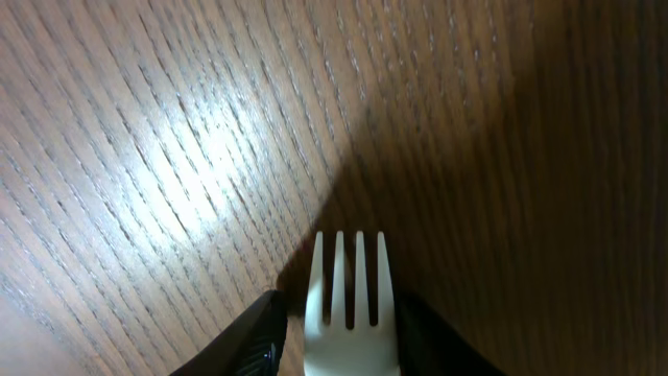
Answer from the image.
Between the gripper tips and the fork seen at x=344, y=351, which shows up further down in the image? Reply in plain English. In the image, the fork seen at x=344, y=351 appears further down.
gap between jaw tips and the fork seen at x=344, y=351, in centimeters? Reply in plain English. From the fingertips, the distance to the fork seen at x=344, y=351 comes to 1.6 centimeters.
